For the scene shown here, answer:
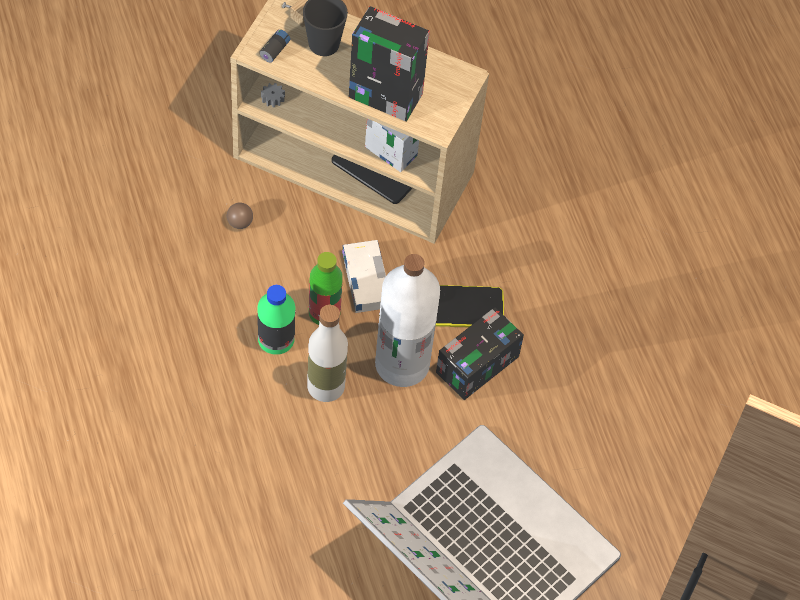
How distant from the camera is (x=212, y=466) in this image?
318.1cm

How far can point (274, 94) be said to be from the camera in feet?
10.978

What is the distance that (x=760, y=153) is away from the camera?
3.537m

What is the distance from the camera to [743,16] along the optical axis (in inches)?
145.13

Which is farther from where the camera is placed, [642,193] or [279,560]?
[642,193]

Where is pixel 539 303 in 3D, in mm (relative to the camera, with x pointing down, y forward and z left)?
(6, 3362, -229)

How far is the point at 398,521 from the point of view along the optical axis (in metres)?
3.085

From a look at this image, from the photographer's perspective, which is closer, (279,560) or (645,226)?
(279,560)

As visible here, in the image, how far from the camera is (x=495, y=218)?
3.440 m

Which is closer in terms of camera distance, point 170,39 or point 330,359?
point 330,359

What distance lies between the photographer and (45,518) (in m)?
3.122

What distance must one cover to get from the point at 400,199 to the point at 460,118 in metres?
0.277

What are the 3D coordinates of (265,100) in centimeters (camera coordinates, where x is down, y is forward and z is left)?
(-32.6, 335.0, 22.0)

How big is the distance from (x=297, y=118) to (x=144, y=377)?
491 millimetres

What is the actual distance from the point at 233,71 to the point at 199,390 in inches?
20.07

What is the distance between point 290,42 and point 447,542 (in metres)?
0.826

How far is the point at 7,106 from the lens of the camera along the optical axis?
11.483ft
